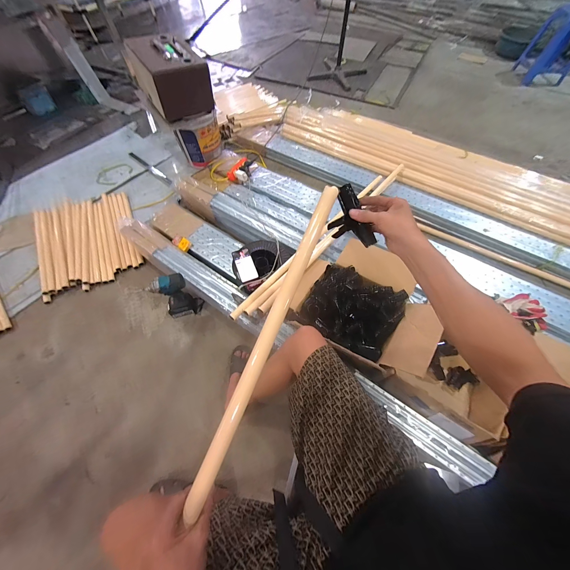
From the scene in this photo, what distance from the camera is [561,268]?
110.0 centimetres

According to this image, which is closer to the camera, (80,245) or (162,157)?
(80,245)

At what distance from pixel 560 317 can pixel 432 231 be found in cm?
60.8

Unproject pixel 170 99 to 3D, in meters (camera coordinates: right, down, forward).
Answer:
(-0.557, -0.903, 1.189)

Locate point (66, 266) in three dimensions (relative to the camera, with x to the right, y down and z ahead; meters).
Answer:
(-1.064, -0.090, 1.193)

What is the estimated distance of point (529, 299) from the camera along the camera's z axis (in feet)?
3.269

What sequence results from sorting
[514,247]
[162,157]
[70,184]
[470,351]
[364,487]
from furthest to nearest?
[162,157]
[70,184]
[514,247]
[364,487]
[470,351]

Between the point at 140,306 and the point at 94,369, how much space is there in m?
0.297

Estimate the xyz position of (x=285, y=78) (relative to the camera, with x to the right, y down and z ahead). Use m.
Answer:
(0.005, -1.819, 2.157)

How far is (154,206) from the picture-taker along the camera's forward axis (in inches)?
55.56

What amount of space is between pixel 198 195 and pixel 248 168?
0.367 meters

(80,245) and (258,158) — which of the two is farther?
(258,158)

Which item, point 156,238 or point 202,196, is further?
point 202,196

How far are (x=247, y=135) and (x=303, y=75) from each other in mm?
967

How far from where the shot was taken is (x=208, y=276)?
103.6 centimetres

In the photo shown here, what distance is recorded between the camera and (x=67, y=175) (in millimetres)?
1609

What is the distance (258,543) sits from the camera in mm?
404

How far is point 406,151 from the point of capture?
1.483m

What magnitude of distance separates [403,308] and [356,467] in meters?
0.565

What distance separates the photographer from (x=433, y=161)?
1452mm

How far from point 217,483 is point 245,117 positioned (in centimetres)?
199.3

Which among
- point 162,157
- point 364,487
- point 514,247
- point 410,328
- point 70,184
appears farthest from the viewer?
point 162,157

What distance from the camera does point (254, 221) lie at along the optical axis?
1.163 metres
